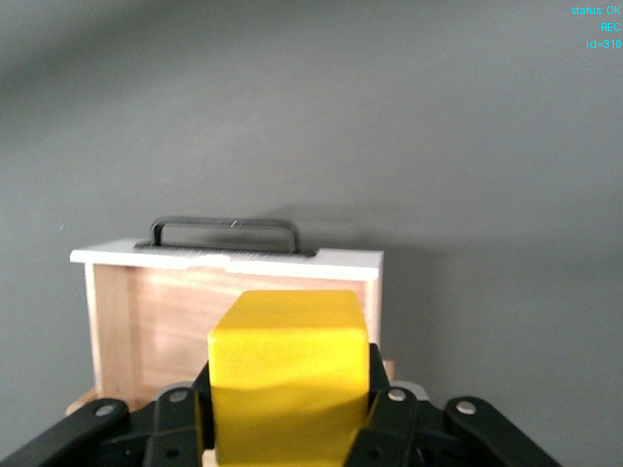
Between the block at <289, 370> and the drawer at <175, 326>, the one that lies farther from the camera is the drawer.
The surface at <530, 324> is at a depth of 0.48 m.
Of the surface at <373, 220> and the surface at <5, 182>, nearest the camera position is the surface at <373, 220>.
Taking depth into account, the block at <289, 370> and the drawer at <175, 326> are 0.38 m apart.
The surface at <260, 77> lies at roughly 0.48 m from the camera.
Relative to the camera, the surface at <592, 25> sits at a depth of 0.40 m.
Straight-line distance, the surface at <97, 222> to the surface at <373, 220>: 0.42 m.
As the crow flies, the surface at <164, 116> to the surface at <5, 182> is 0.31 m.
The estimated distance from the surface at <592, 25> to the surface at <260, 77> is 0.37 m.
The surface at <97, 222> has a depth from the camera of 0.58 m.
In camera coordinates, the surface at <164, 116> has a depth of 0.52 m.
